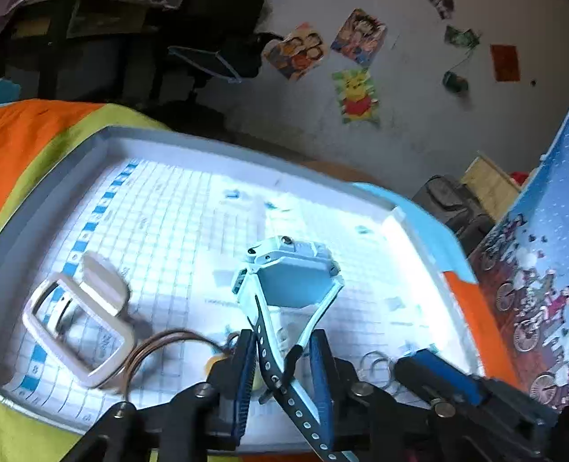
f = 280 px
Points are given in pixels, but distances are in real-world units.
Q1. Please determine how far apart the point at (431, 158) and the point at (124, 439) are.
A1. approx 2.35 meters

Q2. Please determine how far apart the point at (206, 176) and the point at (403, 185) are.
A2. approx 2.16 meters

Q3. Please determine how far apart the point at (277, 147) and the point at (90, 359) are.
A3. approx 1.90 meters

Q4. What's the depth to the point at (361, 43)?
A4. About 1.45 meters.

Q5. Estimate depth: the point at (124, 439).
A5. Estimated at 0.05 meters.

